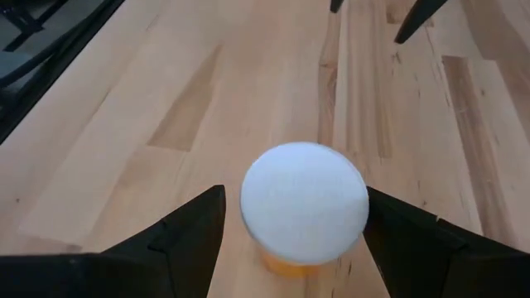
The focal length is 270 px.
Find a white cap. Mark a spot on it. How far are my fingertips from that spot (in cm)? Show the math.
Where the fingertips would meet: pixel (296, 195), depth ≈ 10.9 cm
White cap: pixel (304, 194), depth ≈ 9.5 cm
Forward = object depth − fingertip depth = 9.5 − 10.9 = -1.4 cm
Right of the fingertips ≈ 0.2 cm
Down from the fingertips ≈ -0.3 cm
Straight-line distance = √(forward² + right² + down²) = √((-1.4)² + 0.2² + (-0.3)²) = 1.4 cm
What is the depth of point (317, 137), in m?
0.188
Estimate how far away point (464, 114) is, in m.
0.196
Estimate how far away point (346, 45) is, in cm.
24.1
